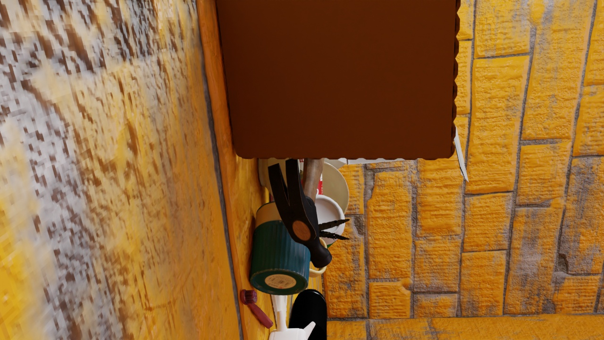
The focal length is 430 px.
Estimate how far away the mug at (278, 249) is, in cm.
60.5
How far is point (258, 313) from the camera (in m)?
0.583
